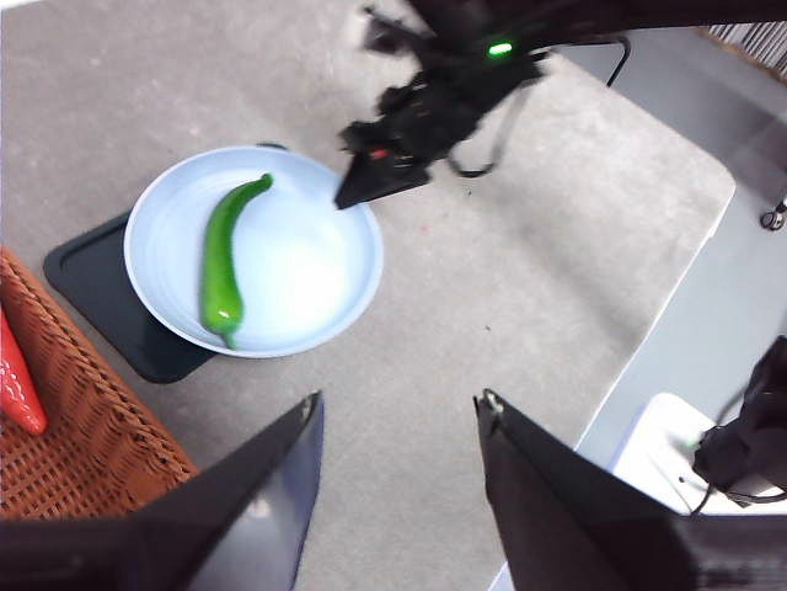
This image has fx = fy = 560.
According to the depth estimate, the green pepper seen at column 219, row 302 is 0.462 m from the camera.
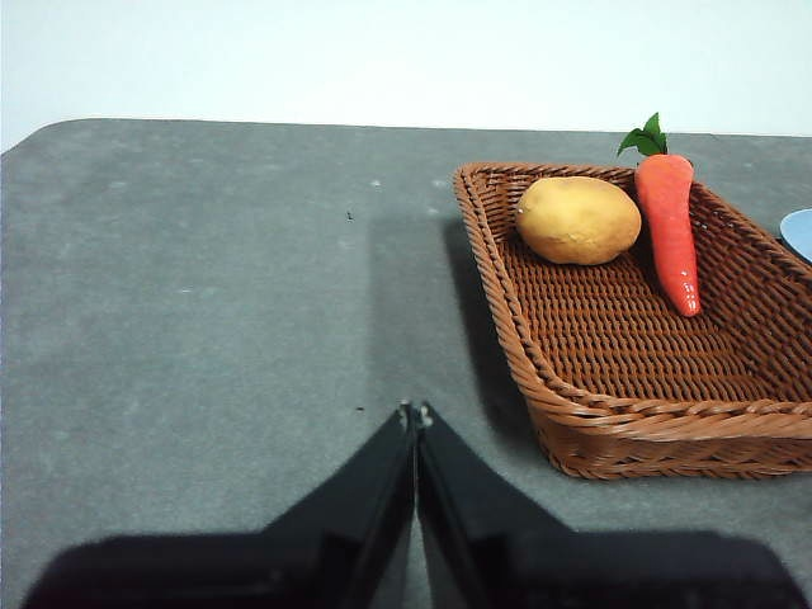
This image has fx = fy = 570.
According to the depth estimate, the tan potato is 0.387 m from the camera.
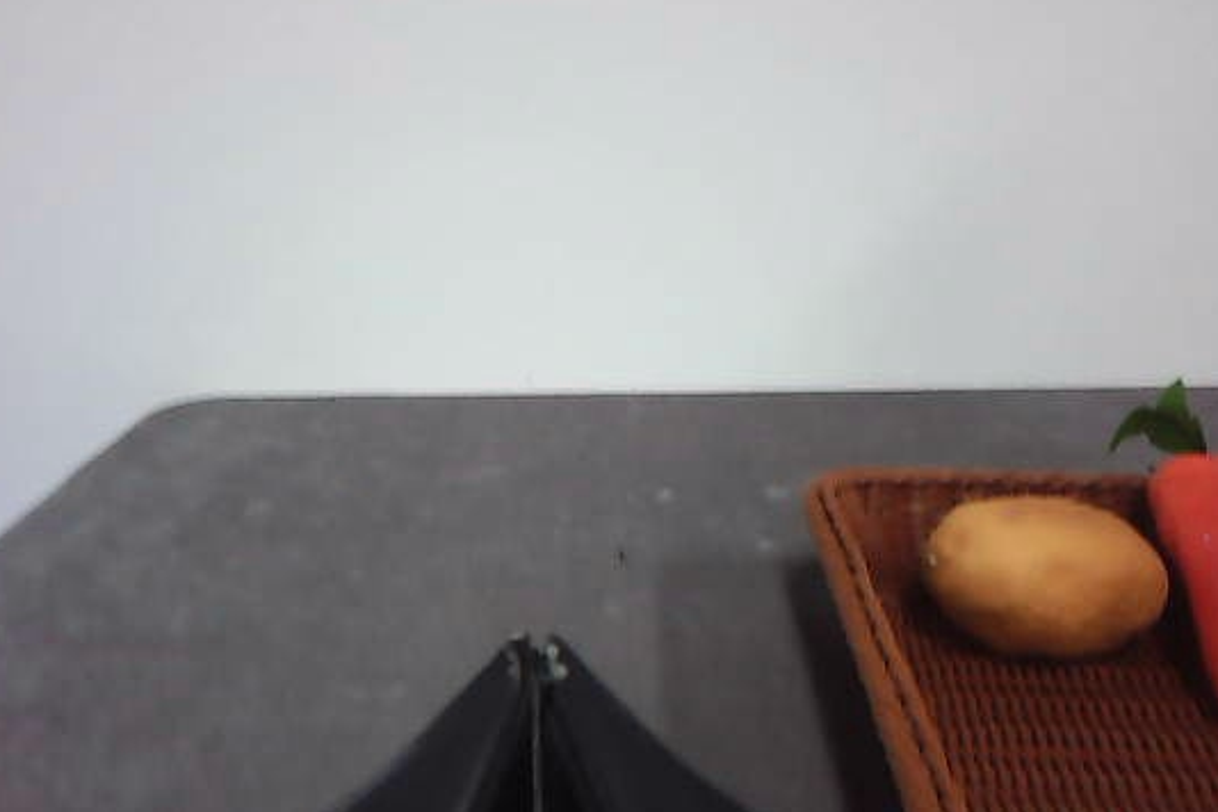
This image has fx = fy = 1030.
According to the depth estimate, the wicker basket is 0.356 m from the camera.
